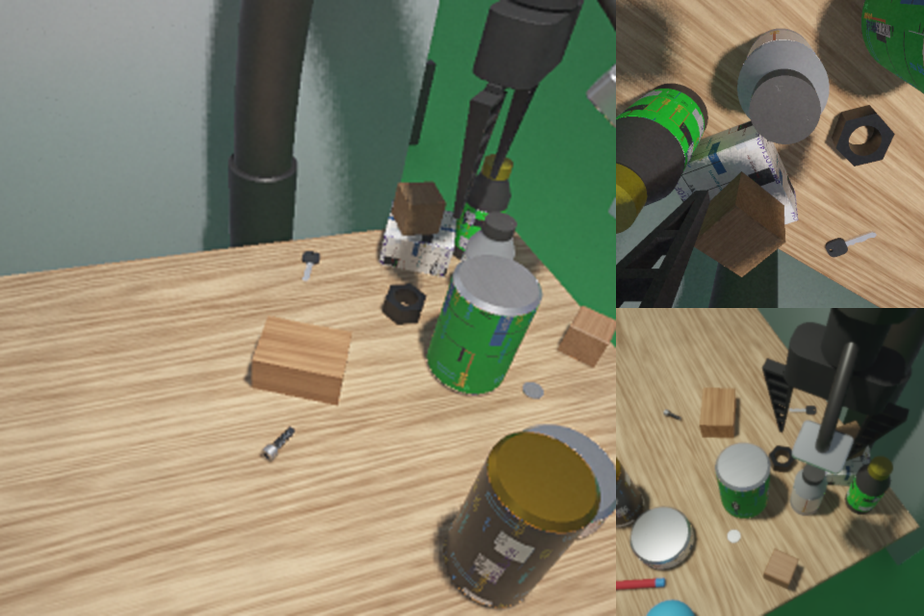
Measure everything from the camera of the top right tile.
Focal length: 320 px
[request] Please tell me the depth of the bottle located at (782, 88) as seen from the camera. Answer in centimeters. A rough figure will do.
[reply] I'd estimate 13cm.
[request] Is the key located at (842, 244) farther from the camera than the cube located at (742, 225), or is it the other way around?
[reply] The key is more distant.
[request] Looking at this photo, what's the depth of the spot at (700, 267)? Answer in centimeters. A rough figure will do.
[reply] Somewhere near 62cm.
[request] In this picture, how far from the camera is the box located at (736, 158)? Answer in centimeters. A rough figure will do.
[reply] About 22cm from the camera.
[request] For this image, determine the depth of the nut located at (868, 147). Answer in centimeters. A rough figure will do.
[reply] About 24cm from the camera.
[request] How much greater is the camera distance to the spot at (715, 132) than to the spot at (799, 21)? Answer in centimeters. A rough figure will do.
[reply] Roughly 4cm farther from the camera.
